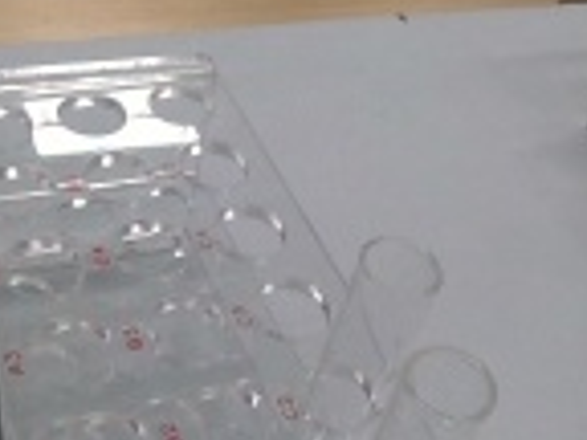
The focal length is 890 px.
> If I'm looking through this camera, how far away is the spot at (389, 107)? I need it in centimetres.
Roughly 38.2 centimetres.
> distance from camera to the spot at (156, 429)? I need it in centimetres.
Roughly 16.3 centimetres.
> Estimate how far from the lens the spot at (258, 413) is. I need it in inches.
Roughly 6.7 inches.
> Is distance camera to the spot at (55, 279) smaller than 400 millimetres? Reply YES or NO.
YES.
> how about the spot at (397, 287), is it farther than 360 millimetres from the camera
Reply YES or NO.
NO.
